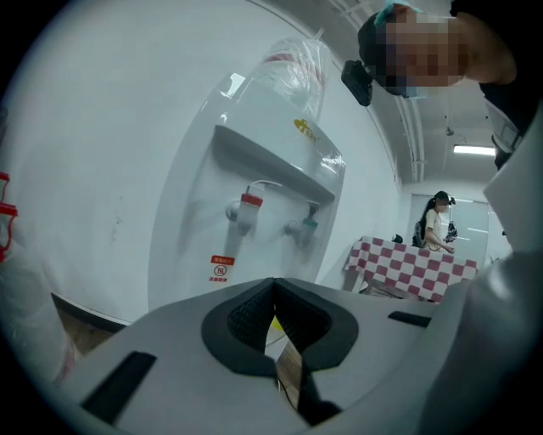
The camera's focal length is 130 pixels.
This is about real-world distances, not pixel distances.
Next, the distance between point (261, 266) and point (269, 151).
Approximately 18.0cm.
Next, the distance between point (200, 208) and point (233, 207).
Approximately 4.3cm.
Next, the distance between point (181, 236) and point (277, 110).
Approximately 21.2cm.
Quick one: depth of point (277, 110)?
Somewhere near 14.9cm.
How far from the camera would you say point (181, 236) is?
The camera is 13.9cm from point (181, 236).
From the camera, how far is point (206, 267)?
Its depth is about 16.3cm.
